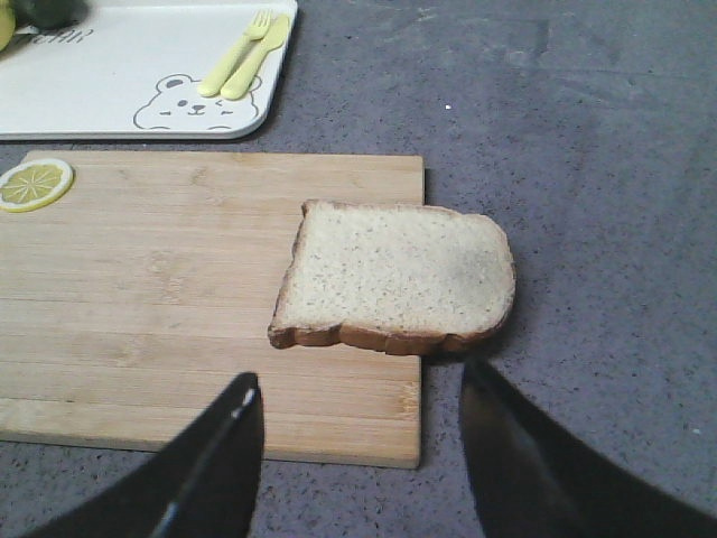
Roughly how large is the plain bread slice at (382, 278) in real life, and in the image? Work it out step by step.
Real span ≈ 13.7 cm
Endpoints: (286, 273), (514, 286)
Apparent span = √((514 − 286)² + (286 − 273)²) = 228 px
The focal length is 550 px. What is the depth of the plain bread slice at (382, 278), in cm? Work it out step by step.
Depth = focal length × real span / apparent span = 550 × 13.7 / 228 = 33.0 cm
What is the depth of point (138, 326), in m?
0.341
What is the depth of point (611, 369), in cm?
32.0
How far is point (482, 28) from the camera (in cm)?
60.0
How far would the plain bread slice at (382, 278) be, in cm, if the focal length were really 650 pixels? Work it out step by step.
Depth = focal length × real span / apparent span = 650 × 13.7 / 228 = 39.1 cm
